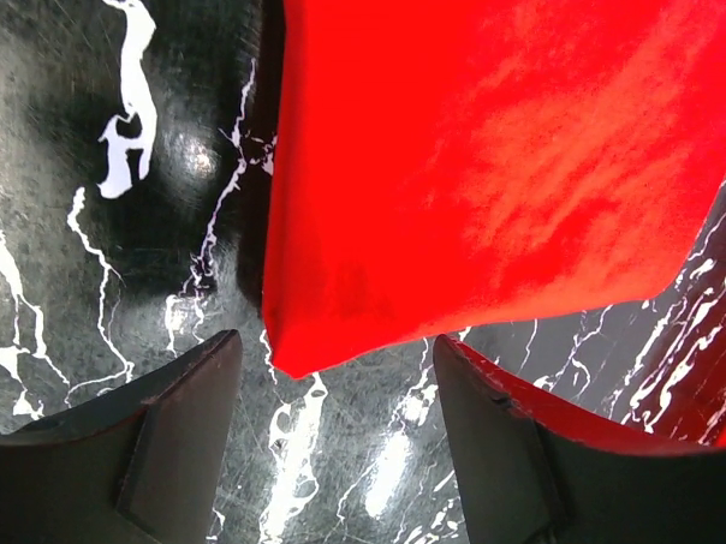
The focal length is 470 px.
Identify whether the red cloth at (494, 157) is left or right of the gripper in the image.
A. right
B. left
A
How far in front of the tool tip does the red cloth at (494, 157) sit along the gripper's pointing direction, ignoring sideways offset?
A. 6.0 cm
B. 9.0 cm
A
